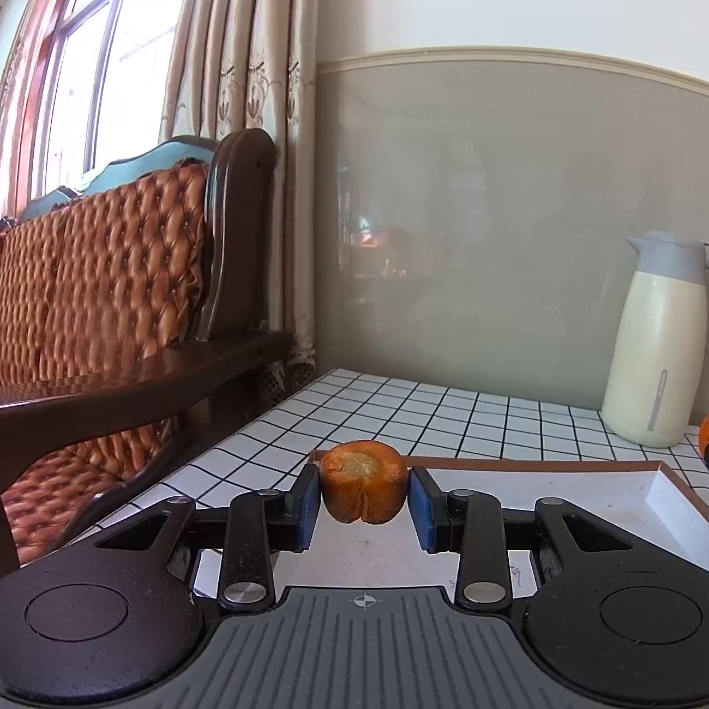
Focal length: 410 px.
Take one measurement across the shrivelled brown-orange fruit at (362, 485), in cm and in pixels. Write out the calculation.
Real size: about 3.0 cm
Endpoints: (361, 520), (365, 440)
Apparent size = sqrt((365 - 361)^2 + (520 - 440)^2) = 80 px
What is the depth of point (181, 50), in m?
0.565
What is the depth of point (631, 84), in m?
0.406
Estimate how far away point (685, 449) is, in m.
0.415
